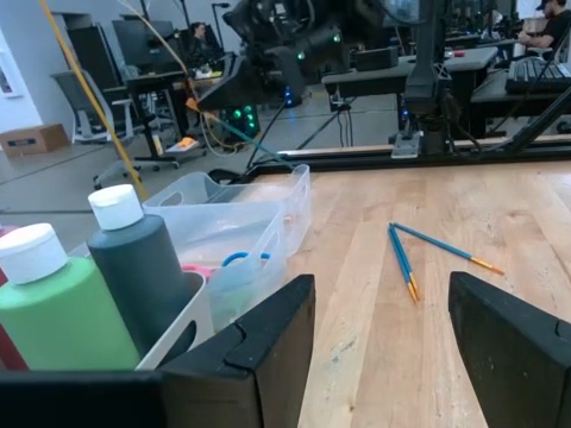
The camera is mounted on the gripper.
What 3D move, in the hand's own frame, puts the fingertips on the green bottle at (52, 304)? left by 15.8 cm, then down by 5.2 cm, then forward by 7.0 cm
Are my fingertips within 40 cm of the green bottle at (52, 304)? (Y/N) Y
